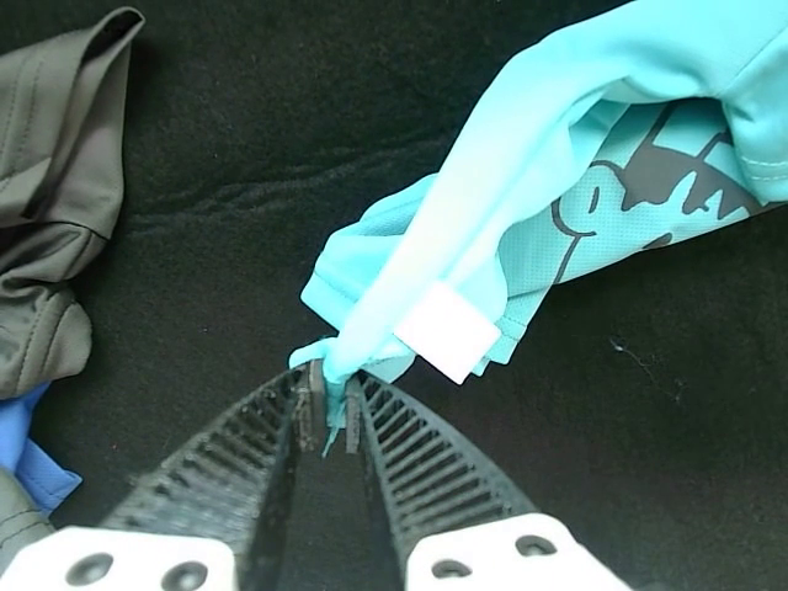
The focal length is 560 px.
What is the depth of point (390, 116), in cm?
21.1
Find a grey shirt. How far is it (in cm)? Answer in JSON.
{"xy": [49, 186], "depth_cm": 20.5}
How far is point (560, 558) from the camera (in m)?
0.074
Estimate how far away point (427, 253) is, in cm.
12.8
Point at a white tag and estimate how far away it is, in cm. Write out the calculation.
Location: (442, 330)
Endpoints: (425, 359), (469, 304)
Span in pixels = √((469 - 425)² + (359 - 304)²) = 70 px
Physical span ≈ 1.6 cm
Distance from the camera = focal length × physical span / span in pixels = 560 × 1.6 / 70 = 12.8 cm
